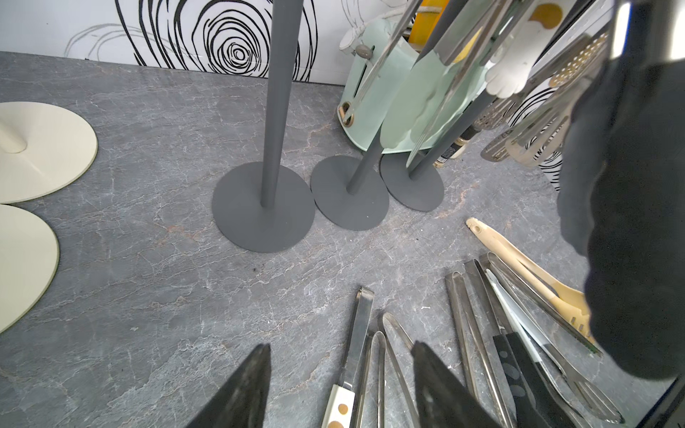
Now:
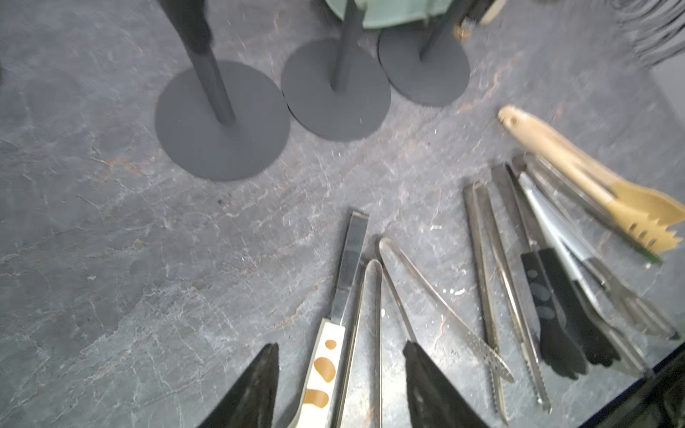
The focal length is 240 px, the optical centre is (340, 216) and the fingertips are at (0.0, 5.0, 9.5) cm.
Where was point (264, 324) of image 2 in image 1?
[281, 387]
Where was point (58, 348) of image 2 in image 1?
[87, 399]
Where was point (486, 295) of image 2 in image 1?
[469, 372]
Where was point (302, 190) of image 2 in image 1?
[321, 266]
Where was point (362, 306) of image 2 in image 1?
[368, 374]
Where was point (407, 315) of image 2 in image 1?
[406, 386]
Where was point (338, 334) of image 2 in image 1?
[349, 399]
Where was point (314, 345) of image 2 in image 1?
[326, 410]
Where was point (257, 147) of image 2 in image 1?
[288, 228]
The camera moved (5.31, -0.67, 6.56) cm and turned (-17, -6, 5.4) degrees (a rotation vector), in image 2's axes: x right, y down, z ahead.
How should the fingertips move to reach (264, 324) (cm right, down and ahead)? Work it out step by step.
Match in image 1: (281, 387)
Lens distortion: small
Corrected for the turn = (281, 387) rotated by (17, 6, -5.4) degrees = (324, 297)
Shift in x = 324 - 264 = 60 px
Pixels from centre = 324 - 340 = -16 px
Depth = (focal length * move right - pixels from centre * move ahead) / shift = (240 * 5.31 - (-16) * 6.56) / 60 = (1274.4 - (-104.96)) / 60 = 1379.36 / 60 = 23.0 cm
Right of the camera: about -7.3 cm
Down from the camera: about 9.7 cm
Offset = (right, down, depth) - fingertips = (-7.3, 9.7, 23.0) - (0.0, 5.0, 9.5) = (-7.3, 4.7, 13.5) cm
Would closing now pinch that exact spot? no
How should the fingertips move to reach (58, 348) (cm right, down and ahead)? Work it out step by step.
Match in image 1: (87, 399)
Lens distortion: small
Corrected for the turn = (87, 399) rotated by (17, 6, -5.4) degrees = (178, 311)
Shift in x = 178 - 58 = 120 px
Pixels from centre = 178 - 340 = -162 px
Depth = (focal length * move right - pixels from centre * move ahead) / shift = (240 * 5.31 - (-162) * 6.56) / 120 = (1274.4 - (-1062.72)) / 120 = 2337.12 / 120 = 19.5 cm
Right of the camera: about -23.0 cm
Down from the camera: about 10.1 cm
Offset = (right, down, depth) - fingertips = (-23.0, 10.1, 19.5) - (0.0, 5.0, 9.5) = (-23.0, 5.1, 10.0) cm
Would closing now pinch that exact spot? no
